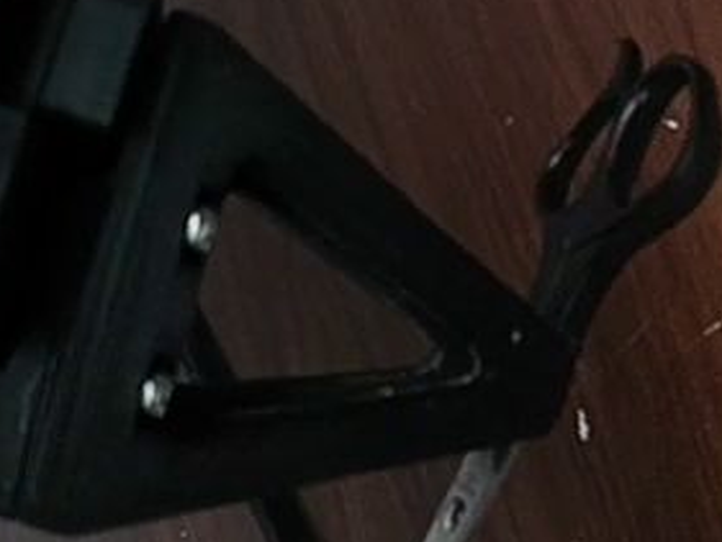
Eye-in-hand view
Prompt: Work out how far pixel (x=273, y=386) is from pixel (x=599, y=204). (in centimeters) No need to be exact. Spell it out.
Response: Six centimetres

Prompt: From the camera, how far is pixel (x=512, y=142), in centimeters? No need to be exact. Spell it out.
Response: Twenty-eight centimetres

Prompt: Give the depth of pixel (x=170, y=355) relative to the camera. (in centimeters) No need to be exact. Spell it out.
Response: Ten centimetres

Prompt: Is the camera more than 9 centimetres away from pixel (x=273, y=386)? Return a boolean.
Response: True

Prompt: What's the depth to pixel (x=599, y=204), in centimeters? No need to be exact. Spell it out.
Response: Thirteen centimetres

